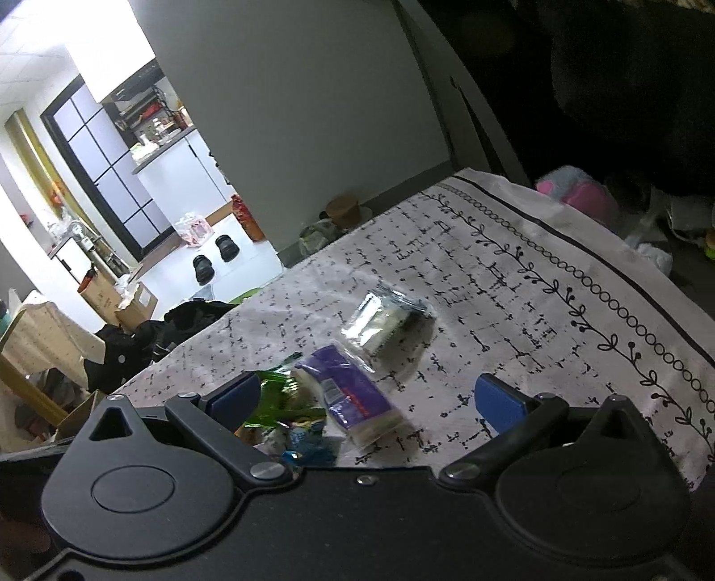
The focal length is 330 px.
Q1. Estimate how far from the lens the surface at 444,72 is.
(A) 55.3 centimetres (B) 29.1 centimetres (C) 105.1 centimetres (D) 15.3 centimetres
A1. (C)

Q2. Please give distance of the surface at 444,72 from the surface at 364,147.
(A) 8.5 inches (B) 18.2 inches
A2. (B)

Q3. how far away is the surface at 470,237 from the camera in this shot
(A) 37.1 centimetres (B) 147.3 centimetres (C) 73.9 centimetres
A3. (A)

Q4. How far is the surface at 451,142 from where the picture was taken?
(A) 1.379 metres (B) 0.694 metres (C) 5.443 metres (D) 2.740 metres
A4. (A)

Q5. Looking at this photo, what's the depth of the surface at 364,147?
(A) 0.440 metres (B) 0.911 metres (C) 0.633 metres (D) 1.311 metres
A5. (D)

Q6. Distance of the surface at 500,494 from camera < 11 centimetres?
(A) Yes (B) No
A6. (A)

